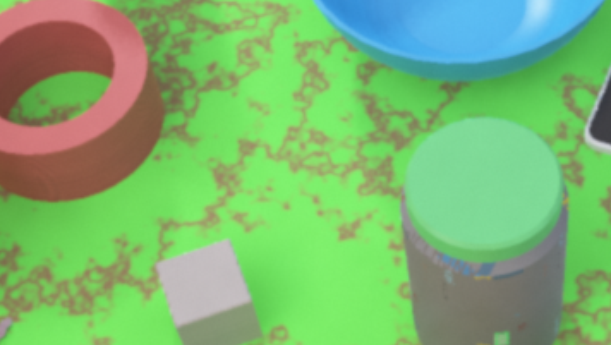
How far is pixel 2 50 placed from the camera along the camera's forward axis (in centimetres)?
85.5

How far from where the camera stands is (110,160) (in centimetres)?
82.5

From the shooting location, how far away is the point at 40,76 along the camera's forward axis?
88.9 cm

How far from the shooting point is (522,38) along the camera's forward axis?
33.95 inches

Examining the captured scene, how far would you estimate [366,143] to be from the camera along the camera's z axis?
84.0cm
